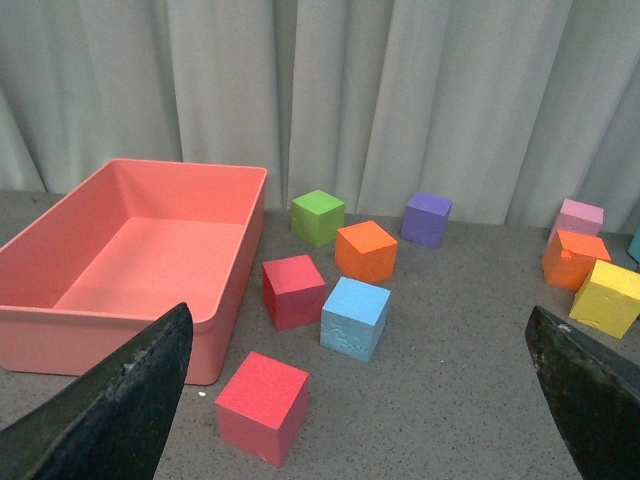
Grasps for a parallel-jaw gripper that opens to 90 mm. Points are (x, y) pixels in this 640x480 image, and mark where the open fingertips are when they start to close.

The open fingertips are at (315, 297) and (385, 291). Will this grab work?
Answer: No

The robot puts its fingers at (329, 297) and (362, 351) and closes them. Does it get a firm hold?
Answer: No

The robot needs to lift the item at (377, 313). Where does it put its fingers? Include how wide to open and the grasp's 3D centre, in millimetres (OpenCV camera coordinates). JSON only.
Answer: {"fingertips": [[314, 321], [392, 318]], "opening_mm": 90, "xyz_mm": [39, 84, 453]}

